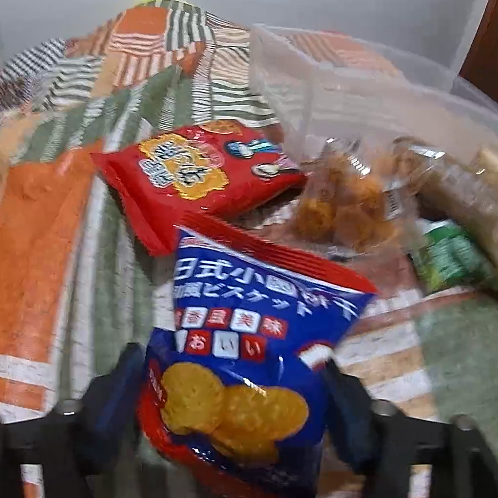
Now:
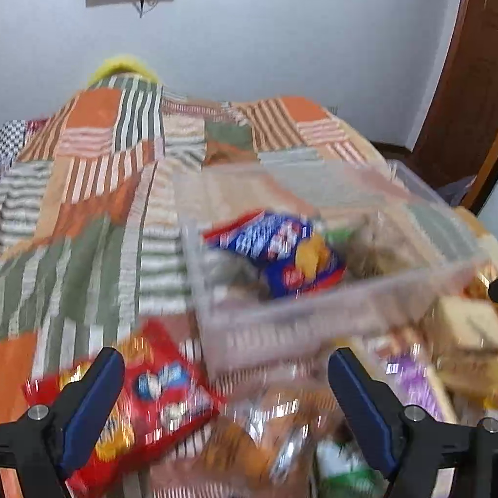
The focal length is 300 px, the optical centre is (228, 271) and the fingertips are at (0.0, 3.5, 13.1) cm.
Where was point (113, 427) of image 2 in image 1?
[202, 172]
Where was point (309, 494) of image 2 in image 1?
[411, 259]
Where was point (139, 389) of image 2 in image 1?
[229, 148]
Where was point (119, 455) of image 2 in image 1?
[210, 194]
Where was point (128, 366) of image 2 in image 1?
[218, 132]
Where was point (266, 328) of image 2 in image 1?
[351, 96]
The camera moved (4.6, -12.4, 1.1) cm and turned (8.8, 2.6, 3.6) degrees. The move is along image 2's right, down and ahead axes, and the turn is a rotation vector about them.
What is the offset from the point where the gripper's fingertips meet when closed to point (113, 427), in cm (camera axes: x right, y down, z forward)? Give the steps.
Match in image 1: (202, 172)
Lens distortion: too large to triangulate
Estimated depth ≈ 15.5 cm
Right of the camera ≈ -7.0 cm
Down from the camera ≈ 9.5 cm
From the fingertips = (right, down, depth) - fingertips = (-7.0, 9.5, 15.5) - (0.0, 3.5, 13.1) = (-7.0, 6.0, 2.4) cm
If I closed now, would that point be between the fingertips? no
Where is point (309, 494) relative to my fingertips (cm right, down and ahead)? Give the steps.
Match in image 1: (411, 259)
Lens distortion: too large to triangulate
Estimated depth ≈ 13.7 cm
Right of the camera ≈ 4.8 cm
Down from the camera ≈ 13.3 cm
From the fingertips = (right, down, depth) - fingertips = (4.8, 13.3, 13.7) - (0.0, 3.5, 13.1) = (4.8, 9.8, 0.6) cm
If I closed now, would that point be between the fingertips? no
